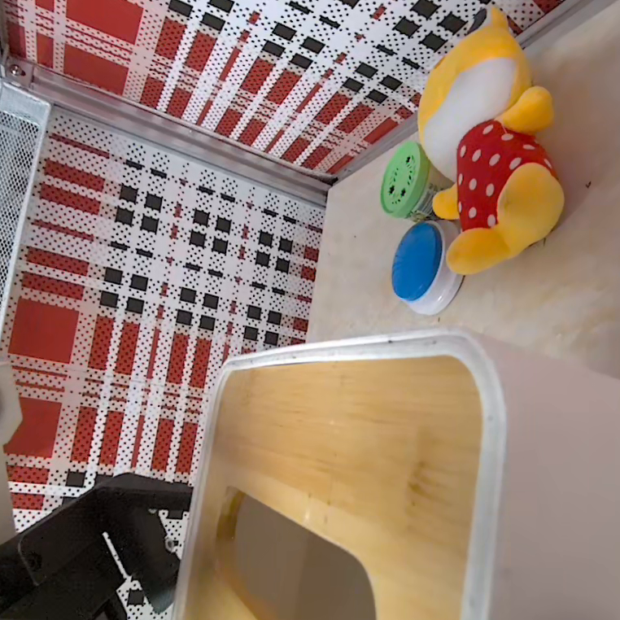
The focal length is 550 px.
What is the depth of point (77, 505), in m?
0.26
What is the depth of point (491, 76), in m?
0.41
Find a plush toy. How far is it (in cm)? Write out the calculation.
Position in the image: (483, 116)
Edge pixels: (469, 34), (511, 256)
Apparent size = √((511 - 469)² + (256 - 34)²) = 226 px
Real size ≈ 16.6 cm
Depth = focal length · real size / apparent size = 550 · 16.6 / 226 = 40.4 cm
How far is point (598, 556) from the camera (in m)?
0.09
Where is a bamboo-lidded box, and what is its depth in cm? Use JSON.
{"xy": [451, 495], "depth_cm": 9.7}
